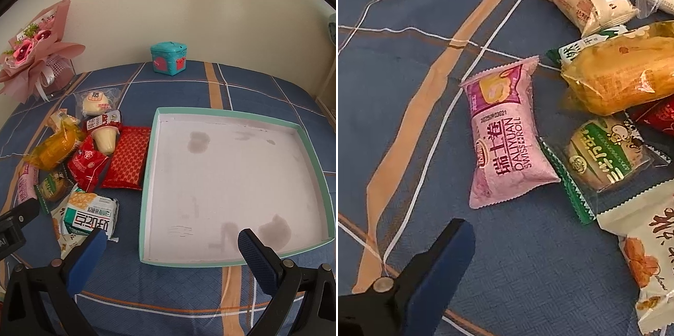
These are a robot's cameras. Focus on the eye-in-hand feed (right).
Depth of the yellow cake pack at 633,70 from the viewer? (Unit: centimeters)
15.6 centimeters
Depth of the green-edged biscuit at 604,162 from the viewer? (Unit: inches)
7.2 inches
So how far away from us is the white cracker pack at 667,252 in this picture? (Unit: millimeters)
156 millimeters
